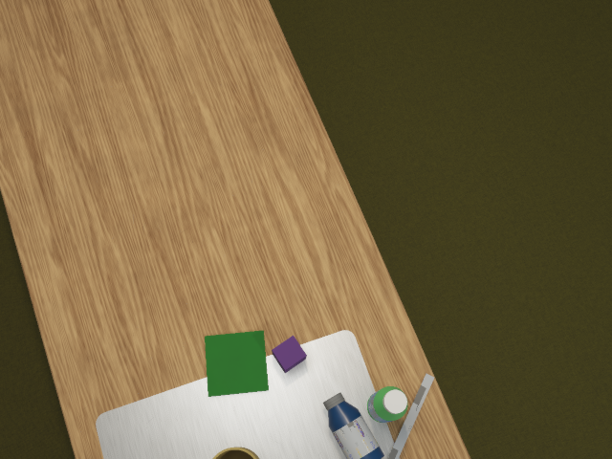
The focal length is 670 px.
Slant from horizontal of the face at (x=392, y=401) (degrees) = 0°
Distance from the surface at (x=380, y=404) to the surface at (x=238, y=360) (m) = 0.229 m
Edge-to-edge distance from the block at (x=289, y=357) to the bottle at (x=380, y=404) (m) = 0.110 m
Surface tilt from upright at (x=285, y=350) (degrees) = 90°
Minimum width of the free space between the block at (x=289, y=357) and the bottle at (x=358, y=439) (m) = 0.067 m
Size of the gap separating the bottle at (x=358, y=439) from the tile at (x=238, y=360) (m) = 0.082 m
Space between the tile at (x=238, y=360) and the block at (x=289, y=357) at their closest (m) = 0.009 m
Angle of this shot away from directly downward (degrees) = 18°
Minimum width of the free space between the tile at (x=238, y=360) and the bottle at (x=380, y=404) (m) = 0.146 m
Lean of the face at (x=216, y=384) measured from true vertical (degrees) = 90°
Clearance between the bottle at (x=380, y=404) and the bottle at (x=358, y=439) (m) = 0.013 m
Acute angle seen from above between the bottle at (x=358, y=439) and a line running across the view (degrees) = 60°
